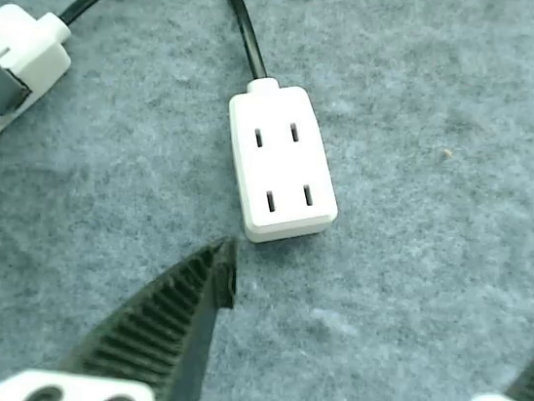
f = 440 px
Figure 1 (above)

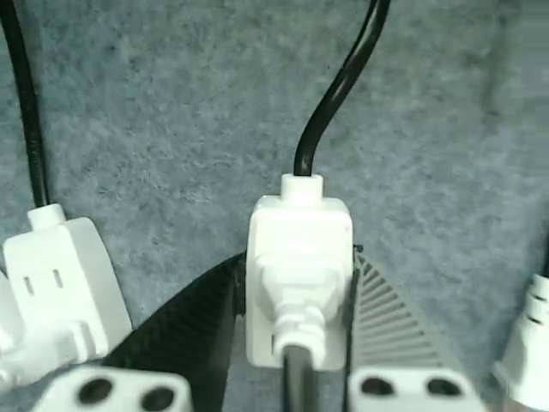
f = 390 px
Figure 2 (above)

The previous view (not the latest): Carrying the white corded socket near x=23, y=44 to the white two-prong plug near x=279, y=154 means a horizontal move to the right in the frame.
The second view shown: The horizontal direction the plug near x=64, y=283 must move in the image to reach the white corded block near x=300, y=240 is right.
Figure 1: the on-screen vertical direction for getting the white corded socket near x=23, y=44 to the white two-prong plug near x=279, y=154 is down
